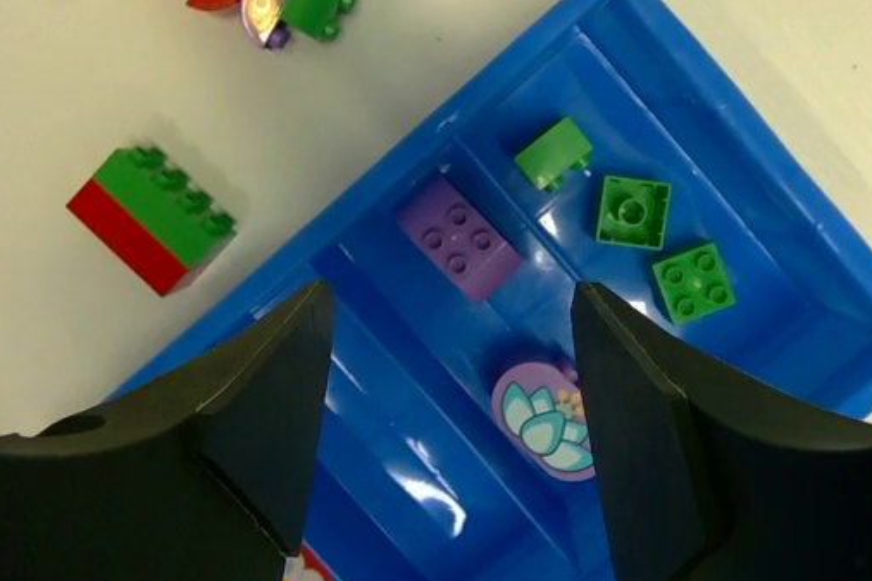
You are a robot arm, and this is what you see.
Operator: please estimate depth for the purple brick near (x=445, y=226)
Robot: 32.0 cm
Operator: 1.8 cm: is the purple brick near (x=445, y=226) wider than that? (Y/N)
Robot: Y
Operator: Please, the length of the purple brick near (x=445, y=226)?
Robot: 5.8 cm
